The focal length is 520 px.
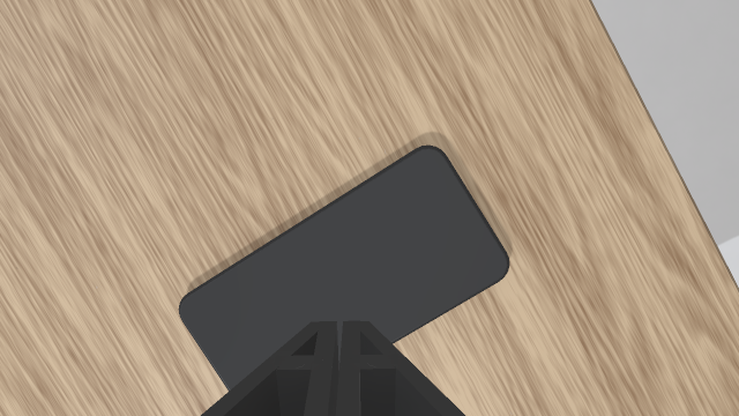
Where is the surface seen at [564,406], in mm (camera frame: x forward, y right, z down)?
(267, 100, 101)

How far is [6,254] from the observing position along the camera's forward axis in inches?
11.02

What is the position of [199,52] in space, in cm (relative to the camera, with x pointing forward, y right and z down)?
(26.1, -8.5, -7.8)

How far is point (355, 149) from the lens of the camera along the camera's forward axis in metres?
0.260

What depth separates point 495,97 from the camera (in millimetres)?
252

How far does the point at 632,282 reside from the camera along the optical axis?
0.845 ft

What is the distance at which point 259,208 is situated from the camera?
0.876 ft

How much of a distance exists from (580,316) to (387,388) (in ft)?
0.680

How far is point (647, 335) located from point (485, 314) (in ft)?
0.263

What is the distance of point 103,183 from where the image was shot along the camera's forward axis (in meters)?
0.272

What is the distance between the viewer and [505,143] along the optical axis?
0.835 ft

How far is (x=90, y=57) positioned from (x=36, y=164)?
6.4 cm

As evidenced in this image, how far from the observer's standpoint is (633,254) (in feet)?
0.840

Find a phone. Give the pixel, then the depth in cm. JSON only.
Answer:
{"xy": [352, 267], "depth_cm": 25.8}

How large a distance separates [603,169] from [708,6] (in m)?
0.980
